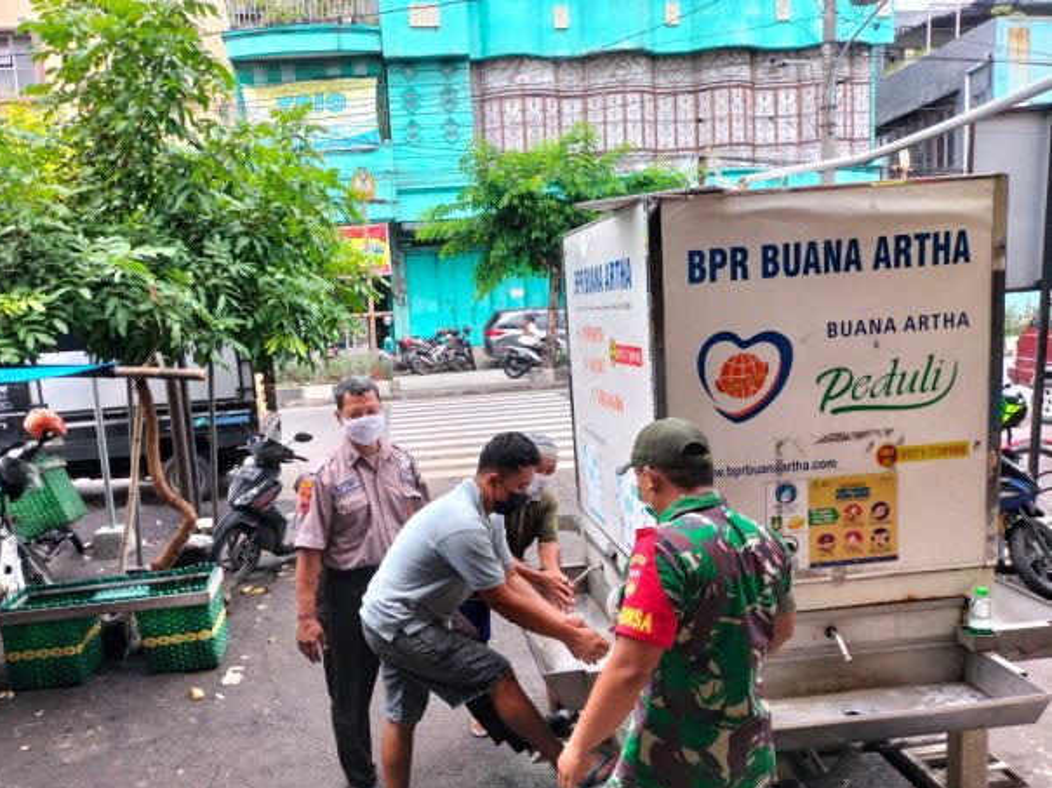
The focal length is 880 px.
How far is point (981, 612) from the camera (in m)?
2.86
